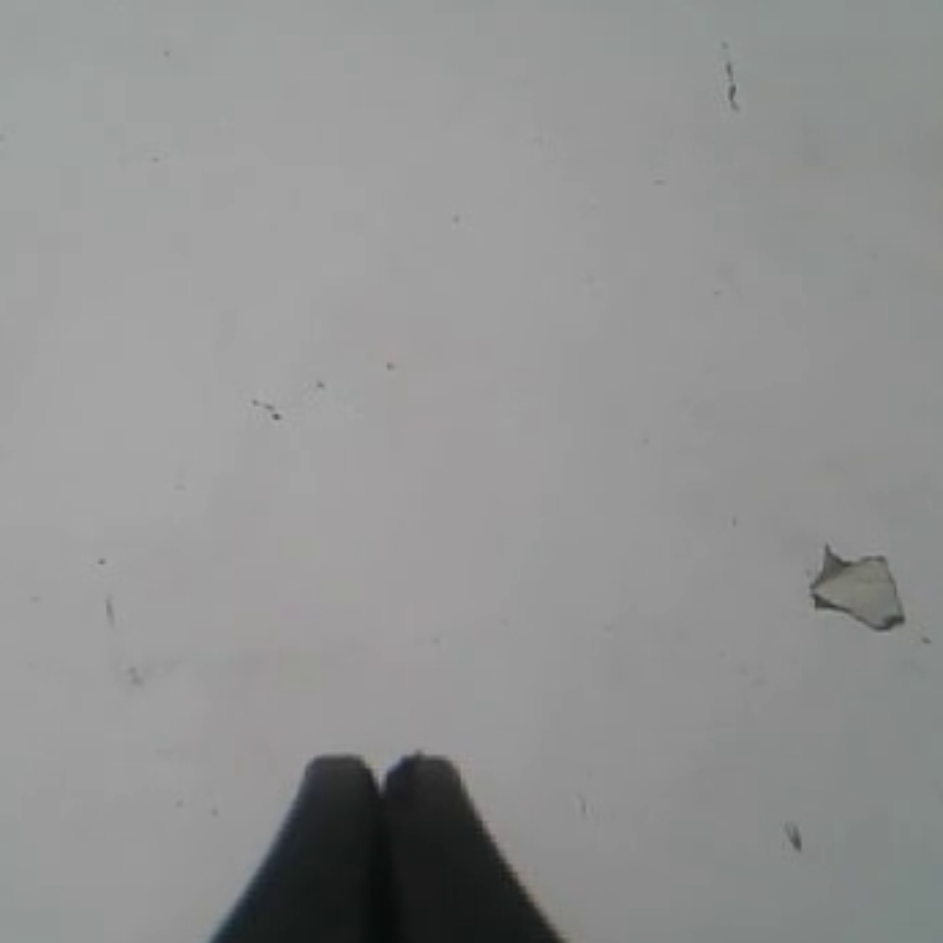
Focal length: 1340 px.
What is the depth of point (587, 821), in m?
0.248
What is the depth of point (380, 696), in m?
0.260
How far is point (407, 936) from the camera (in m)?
0.087
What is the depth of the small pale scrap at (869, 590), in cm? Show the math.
True size ≈ 1.8 cm
Edge pixels: (819, 572), (901, 602)
Apparent size = √((901 − 819)² + (602 − 572)²) = 87 px
Depth = focal length × true size / apparent size = 1340 × 1.8 / 87 = 27.7 cm
